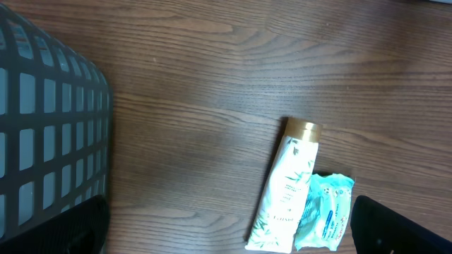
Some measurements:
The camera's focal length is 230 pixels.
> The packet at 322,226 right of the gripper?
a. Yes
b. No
a.
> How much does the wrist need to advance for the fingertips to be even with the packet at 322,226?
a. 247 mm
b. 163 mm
b.
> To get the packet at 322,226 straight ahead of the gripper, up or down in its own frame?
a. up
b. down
b.
